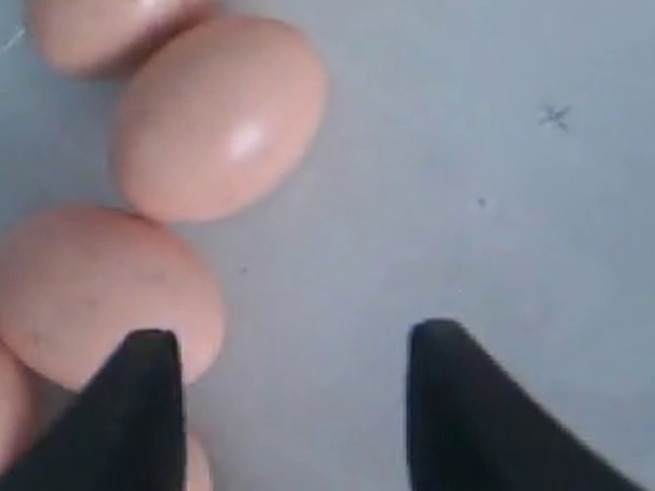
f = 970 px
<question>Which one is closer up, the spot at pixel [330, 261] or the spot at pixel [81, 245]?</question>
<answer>the spot at pixel [81, 245]</answer>
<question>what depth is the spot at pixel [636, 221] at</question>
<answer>24.4 centimeters</answer>
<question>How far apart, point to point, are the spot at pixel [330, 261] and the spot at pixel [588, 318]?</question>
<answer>6.4 centimeters</answer>
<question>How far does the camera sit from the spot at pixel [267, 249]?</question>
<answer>25.4 centimeters</answer>
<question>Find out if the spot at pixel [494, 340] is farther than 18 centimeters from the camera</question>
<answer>yes</answer>
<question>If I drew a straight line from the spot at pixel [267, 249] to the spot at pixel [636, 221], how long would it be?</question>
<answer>9.2 centimeters</answer>
